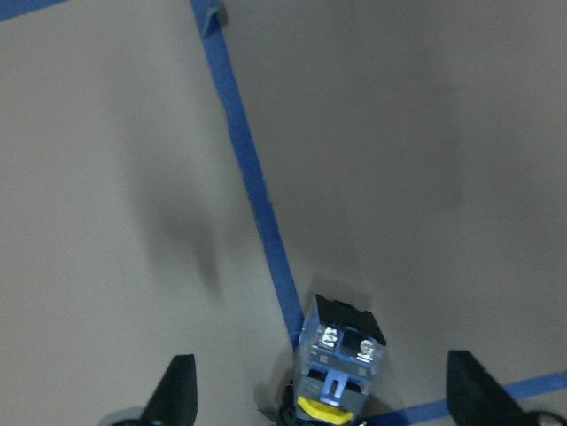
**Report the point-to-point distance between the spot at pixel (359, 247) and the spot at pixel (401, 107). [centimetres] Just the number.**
6.7

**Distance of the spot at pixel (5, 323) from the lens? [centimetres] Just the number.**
20.7

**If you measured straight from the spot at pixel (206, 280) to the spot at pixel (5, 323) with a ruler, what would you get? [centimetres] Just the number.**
10.5

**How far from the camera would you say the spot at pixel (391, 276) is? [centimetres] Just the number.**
20.0

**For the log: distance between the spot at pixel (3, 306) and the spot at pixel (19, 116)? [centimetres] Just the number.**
9.5

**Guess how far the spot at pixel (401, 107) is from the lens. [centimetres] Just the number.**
18.7

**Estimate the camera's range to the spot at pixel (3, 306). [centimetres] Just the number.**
20.5

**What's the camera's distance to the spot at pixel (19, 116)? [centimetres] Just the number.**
19.0

